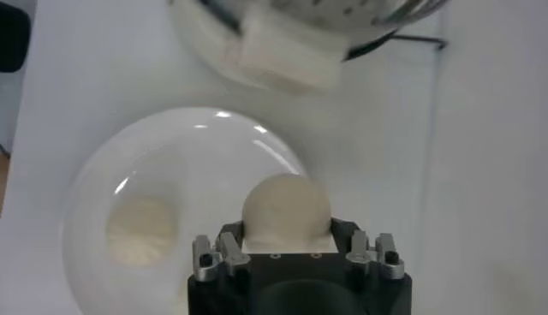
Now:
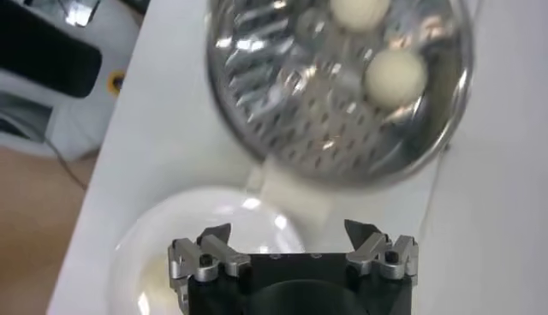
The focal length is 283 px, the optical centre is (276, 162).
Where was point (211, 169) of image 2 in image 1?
[177, 85]
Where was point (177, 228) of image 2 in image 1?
[146, 163]
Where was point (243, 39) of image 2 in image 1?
out of view
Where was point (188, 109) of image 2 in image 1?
[134, 14]
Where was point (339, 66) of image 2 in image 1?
out of view
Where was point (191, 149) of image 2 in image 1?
[147, 63]
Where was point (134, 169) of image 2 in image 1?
[76, 95]
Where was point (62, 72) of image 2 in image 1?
out of view
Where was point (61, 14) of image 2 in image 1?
out of view
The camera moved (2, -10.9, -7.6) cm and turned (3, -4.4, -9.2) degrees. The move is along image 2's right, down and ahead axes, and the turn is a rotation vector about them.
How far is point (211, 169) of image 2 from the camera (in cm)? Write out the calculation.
Match in image 1: (177, 85)
Lens distortion: small
Corrected for the turn = (177, 85) rotated by (-3, 4.4, 9.2) degrees = (214, 90)
Shift in y = 90 - 169 = -79 px
Pixels from centre = 90 - 162 = -72 px
Depth = (focal length · move down - pixels from centre · move ahead) / shift = (283 · (-10.9) - (-72) · (-7.6)) / (-79) = (-3084.7 - 547.2) / (-79) = -3631.9 / (-79) = 46.0 cm
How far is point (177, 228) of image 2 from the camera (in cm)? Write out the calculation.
Match in image 1: (146, 163)
Lens distortion: small
Corrected for the turn = (146, 163) rotated by (-3, 4.4, 9.2) degrees = (172, 159)
Shift in y = 159 - 228 = -69 px
Pixels from centre = 159 - 162 = -3 px
Depth = (focal length · move down - pixels from centre · move ahead) / shift = (283 · (-10.9) - (-3) · (-7.6)) / (-69) = (-3084.7 - 22.8) / (-69) = -3107.5 / (-69) = 45.0 cm
